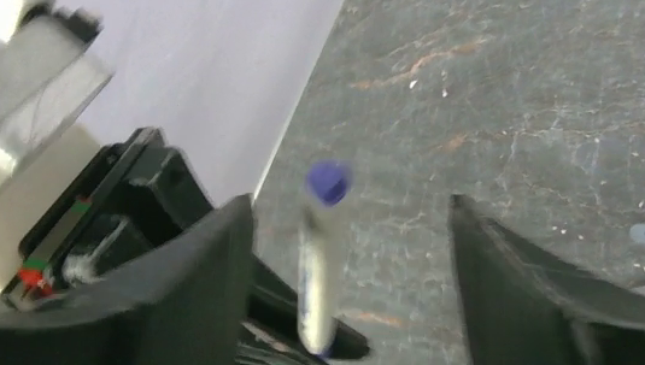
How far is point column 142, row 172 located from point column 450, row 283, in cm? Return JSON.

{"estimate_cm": 31}

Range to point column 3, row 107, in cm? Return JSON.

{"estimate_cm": 14}

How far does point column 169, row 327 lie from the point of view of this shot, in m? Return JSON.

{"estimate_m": 0.09}

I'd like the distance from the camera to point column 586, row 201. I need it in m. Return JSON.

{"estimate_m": 0.36}

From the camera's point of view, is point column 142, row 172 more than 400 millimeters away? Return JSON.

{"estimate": false}

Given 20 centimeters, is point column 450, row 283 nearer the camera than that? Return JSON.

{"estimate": false}

